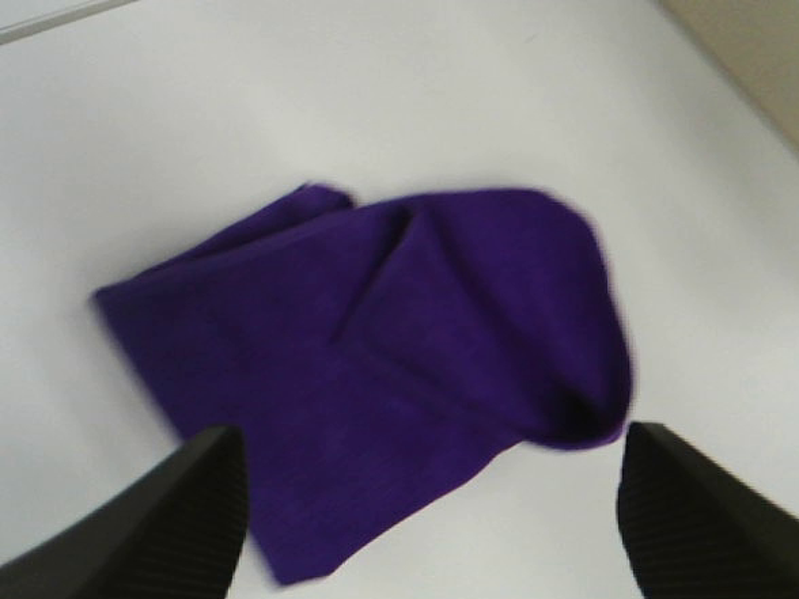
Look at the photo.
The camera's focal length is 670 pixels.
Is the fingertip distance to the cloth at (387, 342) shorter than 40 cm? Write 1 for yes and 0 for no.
1
